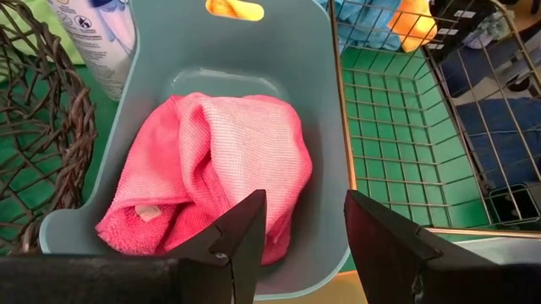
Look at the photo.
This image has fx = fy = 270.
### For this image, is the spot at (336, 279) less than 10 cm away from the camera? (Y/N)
N.

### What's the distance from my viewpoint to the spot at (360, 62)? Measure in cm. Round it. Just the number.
42

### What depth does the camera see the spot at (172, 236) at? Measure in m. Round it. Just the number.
0.21

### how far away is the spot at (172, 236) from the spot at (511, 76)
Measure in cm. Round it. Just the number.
140

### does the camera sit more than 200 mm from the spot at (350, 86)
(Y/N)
Y.

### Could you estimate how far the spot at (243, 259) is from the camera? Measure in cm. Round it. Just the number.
7

